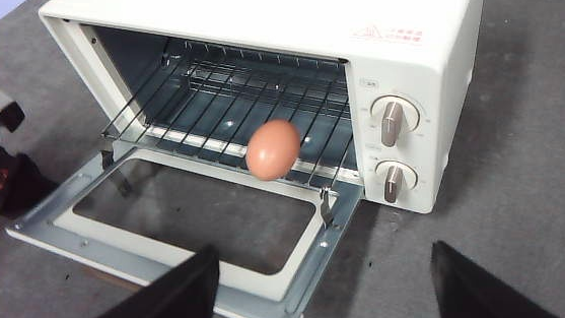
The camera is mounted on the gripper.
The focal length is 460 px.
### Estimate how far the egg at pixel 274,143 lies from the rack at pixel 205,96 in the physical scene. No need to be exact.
approx. 23 cm

